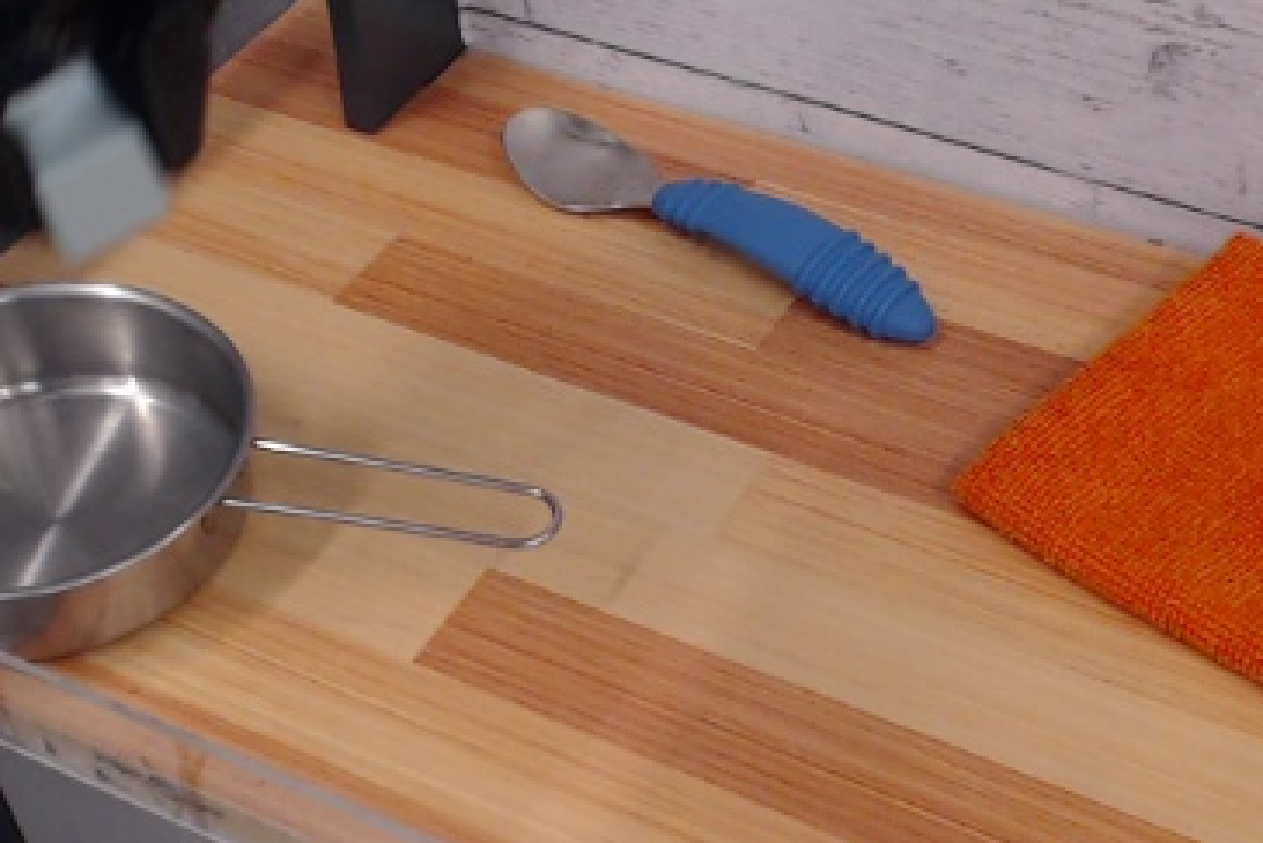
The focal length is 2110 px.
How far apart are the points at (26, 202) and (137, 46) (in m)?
0.040
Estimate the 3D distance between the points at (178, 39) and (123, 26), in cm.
1.2
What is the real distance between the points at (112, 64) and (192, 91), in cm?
2.7
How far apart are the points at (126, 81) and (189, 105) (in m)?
0.018
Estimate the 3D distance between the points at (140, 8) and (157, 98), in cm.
2.0
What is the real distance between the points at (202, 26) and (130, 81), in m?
0.032
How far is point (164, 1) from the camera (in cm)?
39.1
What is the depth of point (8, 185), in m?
0.402
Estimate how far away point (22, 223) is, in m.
0.416
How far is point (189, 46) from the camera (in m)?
0.401
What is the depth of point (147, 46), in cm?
39.3
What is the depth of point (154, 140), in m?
0.430
